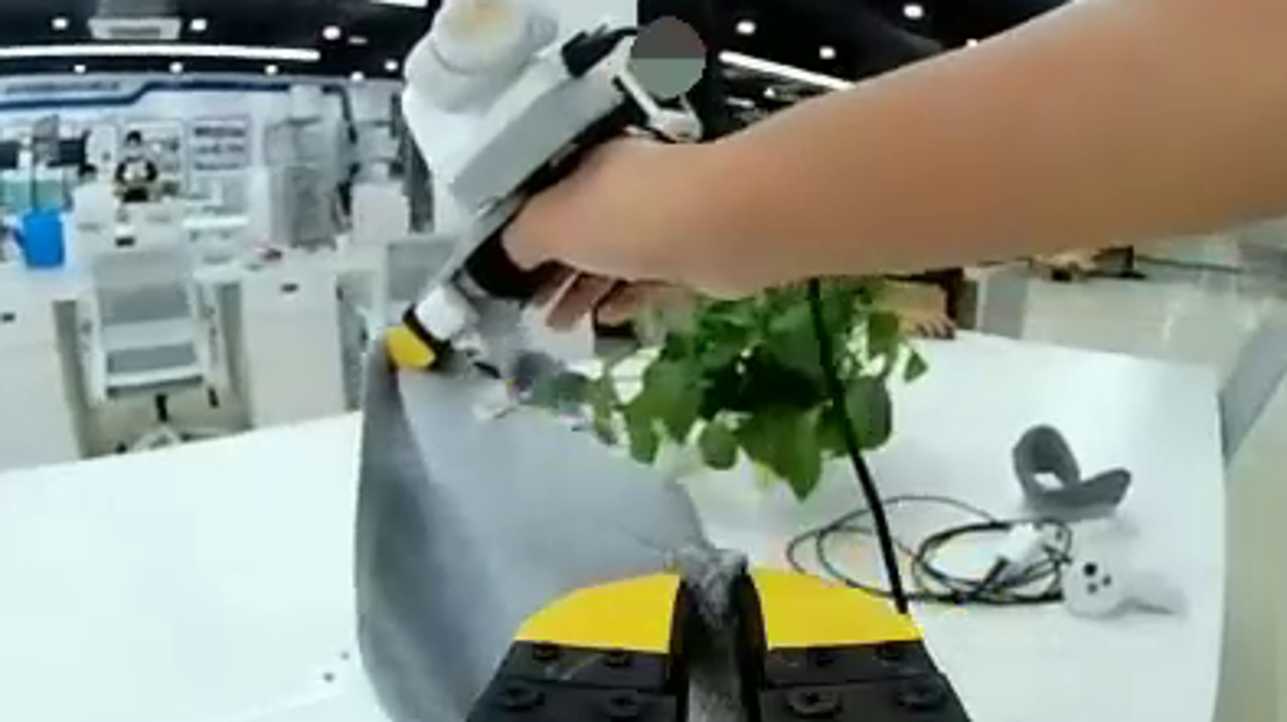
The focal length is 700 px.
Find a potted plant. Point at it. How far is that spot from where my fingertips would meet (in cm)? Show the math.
Where the fingertips would meet: pixel (735, 530), depth ≈ 12.4 cm
Potted plant: pixel (736, 387), depth ≈ 74.4 cm
Ahead = object depth - fingertip depth = 74.4 - 12.4 = 62.0 cm
Right of the fingertips ≈ -1.1 cm
Down from the fingertips ≈ 8.3 cm
Straight-line distance = sqrt(ahead^2 + right^2 + down^2) = sqrt(62.0^2 + (-1.1)^2 + 8.3^2) = 62.6 cm
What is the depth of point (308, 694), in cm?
38.5
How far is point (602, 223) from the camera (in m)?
0.259
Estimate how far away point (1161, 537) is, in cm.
69.6
